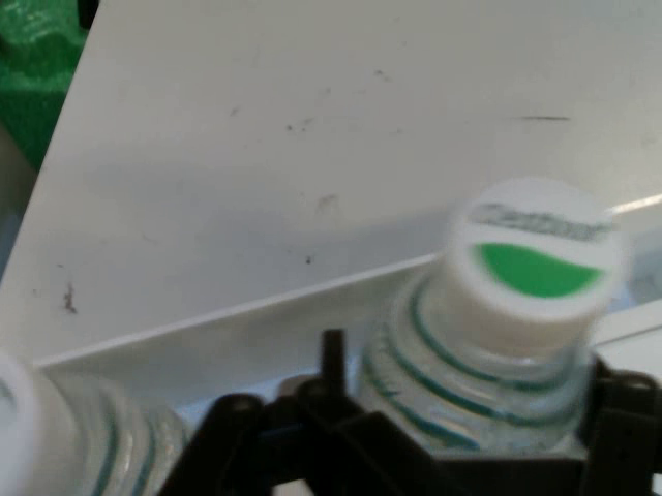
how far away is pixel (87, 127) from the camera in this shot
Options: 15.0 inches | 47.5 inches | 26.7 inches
15.0 inches
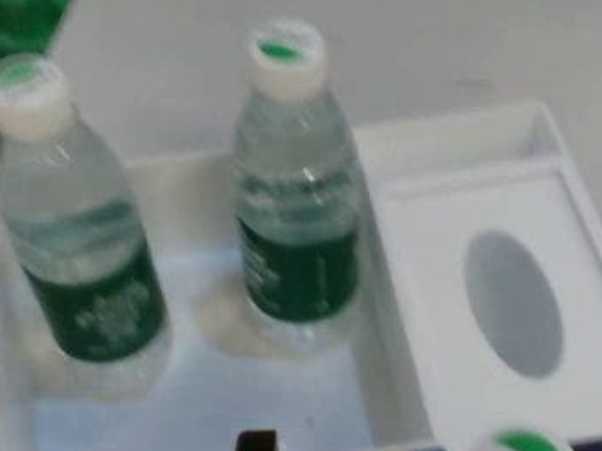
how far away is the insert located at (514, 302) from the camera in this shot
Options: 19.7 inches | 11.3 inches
19.7 inches
